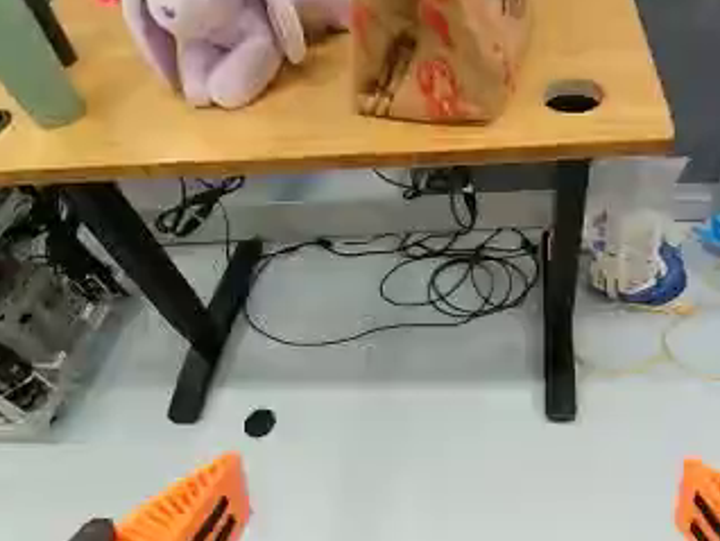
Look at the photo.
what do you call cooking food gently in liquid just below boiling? Simmering
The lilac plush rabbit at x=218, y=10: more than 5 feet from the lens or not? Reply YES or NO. NO
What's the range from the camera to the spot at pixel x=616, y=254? 4.0 feet
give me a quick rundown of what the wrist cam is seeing A wooden-topped desk with black legs stands on a pale floor, with a plush toy, a brown paper bag with red print and a green object on top. Black cables are tangled on the floor underneath, with clear containers of odds and ends to either side. Orange gripper fingers show at the bottom of the frame.
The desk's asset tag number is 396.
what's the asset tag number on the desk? The desk's asset tag number is 396.
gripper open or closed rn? Open
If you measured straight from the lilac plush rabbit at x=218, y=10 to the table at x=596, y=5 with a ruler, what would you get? 1.8 feet
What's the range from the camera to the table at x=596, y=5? 2.7 feet
